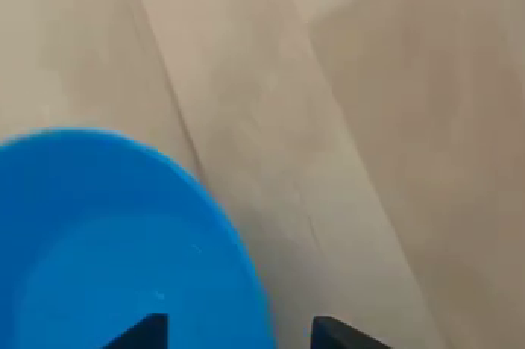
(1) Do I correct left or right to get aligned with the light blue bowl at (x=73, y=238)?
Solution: left
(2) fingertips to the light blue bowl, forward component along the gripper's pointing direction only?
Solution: 6.5 centimeters
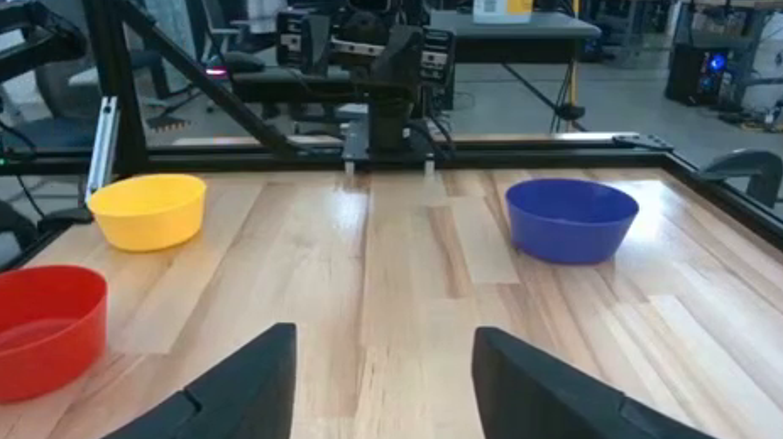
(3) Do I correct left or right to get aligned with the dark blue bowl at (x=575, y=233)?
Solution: right
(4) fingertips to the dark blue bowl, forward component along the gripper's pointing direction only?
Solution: 36.2 centimeters
